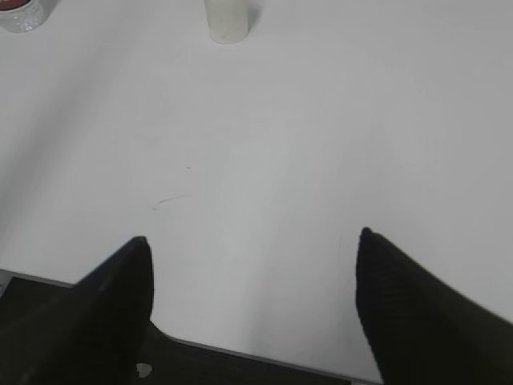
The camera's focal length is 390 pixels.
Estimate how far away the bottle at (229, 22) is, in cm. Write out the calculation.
Actual size ~ 5.2 cm
Edge pixels: (208, 22), (248, 22)
Size in the image = 248 - 208 = 40 px
Depth = focal length * actual size / size in the image = 390 * 5.2 / 40 = 50.7 cm
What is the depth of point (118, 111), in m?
0.466
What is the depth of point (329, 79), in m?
0.489
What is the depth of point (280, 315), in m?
0.327
